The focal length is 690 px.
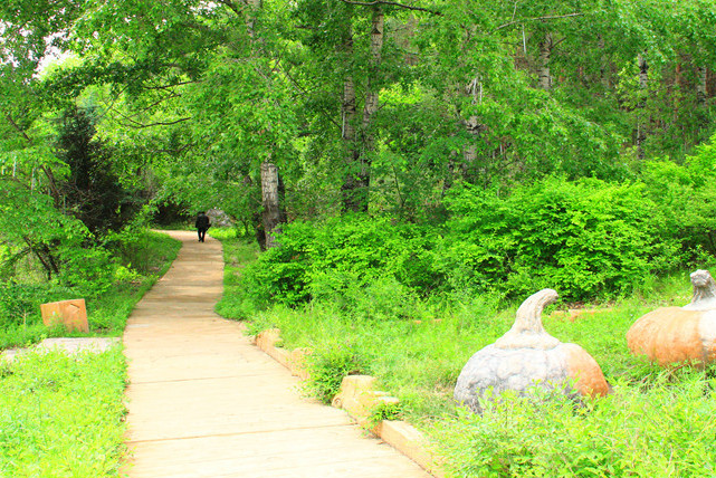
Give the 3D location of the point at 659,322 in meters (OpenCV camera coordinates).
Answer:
(2.46, 0.68, 5.56)

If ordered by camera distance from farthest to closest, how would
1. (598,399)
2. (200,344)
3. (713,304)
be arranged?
(200,344) > (713,304) > (598,399)

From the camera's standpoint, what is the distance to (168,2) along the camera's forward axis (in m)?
11.8

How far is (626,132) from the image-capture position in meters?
16.2

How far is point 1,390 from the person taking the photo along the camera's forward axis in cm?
623

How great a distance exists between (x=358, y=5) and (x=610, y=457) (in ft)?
39.0

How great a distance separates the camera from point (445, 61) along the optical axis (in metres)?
11.2

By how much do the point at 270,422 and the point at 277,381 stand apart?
5.62 ft

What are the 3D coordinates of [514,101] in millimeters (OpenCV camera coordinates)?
(2545, -2244, 11065)

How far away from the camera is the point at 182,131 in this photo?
1664 cm

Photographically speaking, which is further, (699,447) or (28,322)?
(28,322)

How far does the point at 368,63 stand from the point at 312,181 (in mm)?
4158

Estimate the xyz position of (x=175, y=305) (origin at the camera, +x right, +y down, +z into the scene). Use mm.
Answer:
(-3656, 1330, 14228)

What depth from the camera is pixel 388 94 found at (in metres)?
18.3

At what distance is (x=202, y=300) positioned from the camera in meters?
14.9

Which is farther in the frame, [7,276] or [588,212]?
[7,276]

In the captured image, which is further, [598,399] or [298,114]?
[298,114]

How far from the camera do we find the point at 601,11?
37.1 feet

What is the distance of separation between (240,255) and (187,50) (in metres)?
10.7

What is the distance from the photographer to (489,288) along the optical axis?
10320 millimetres

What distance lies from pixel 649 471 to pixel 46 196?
11.6m

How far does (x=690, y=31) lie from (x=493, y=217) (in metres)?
5.14

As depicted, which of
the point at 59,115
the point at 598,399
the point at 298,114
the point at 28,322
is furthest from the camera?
the point at 59,115
